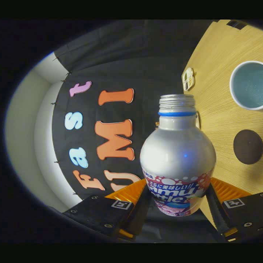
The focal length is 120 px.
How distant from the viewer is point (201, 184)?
7.5 centimetres

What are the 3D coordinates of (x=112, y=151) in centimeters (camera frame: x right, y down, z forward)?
(-11.8, 13.0, 69.9)

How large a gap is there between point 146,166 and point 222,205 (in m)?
0.07

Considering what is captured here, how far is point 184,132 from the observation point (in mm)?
78

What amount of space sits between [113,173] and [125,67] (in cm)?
73.8

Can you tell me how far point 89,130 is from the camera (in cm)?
72.3

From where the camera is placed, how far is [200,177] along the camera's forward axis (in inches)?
2.81

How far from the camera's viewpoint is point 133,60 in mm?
632

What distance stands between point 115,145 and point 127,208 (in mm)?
629

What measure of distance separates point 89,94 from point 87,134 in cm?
28.3

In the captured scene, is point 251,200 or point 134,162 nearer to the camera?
point 251,200

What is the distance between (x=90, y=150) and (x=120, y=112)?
1.074ft

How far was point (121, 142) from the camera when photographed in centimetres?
68.1

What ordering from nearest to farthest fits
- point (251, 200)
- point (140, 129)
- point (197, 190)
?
point (251, 200)
point (197, 190)
point (140, 129)

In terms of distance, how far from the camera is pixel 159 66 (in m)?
0.60

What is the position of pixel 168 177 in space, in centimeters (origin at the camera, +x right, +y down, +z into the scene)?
(2.4, 3.8, 7.6)

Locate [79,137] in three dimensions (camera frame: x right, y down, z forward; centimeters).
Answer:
(-35.6, 4.2, 74.5)

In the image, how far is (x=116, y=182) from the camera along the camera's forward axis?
72.2 cm

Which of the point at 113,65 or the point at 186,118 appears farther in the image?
the point at 113,65

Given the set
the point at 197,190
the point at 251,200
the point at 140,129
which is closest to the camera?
the point at 251,200

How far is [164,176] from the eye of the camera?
77 mm

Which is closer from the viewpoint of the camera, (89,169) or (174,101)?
(174,101)
